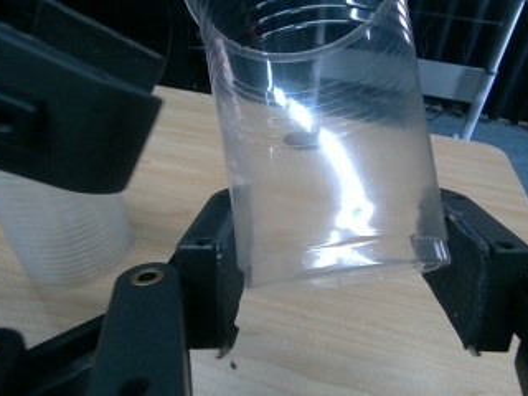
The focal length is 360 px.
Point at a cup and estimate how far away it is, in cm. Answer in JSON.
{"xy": [337, 210], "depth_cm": 7.1}
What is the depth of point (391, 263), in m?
0.070
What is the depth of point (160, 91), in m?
0.515
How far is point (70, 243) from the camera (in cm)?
21.9
